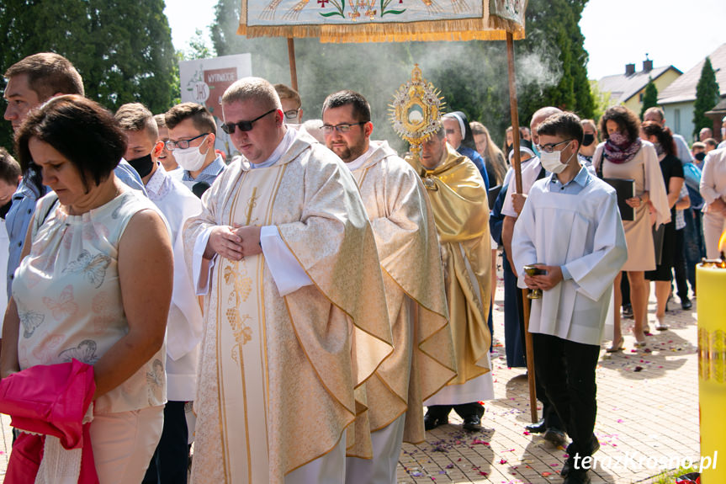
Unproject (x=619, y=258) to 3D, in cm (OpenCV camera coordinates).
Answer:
(161, 11, 432)

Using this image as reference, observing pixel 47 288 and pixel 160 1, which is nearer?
pixel 47 288

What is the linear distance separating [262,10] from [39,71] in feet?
7.99

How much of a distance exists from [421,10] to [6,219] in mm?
3498

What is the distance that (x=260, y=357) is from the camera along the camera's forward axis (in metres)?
3.35

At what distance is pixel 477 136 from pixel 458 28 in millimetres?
3584

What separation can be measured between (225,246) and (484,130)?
612cm

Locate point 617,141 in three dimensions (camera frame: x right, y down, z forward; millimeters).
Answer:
(2811, -1104, 7590)

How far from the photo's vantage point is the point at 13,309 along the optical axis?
2914mm

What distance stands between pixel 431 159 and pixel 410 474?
2.47 meters

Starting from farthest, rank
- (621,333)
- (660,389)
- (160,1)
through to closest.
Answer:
(160,1), (621,333), (660,389)

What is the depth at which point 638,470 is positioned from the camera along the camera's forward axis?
14.9 feet

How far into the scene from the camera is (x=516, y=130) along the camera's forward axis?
5477 millimetres

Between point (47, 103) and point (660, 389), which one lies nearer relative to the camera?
point (47, 103)

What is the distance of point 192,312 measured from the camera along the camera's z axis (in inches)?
158

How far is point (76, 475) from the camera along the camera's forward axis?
98.0 inches

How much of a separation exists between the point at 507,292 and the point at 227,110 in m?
4.29

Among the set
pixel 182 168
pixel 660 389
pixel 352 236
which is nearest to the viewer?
pixel 352 236

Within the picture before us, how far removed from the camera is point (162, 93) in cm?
2967

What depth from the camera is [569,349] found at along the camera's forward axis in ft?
14.2

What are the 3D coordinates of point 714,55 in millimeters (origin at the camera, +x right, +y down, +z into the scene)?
(31066, -16425, 60812)

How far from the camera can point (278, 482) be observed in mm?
3170

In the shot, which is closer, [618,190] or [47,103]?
[47,103]
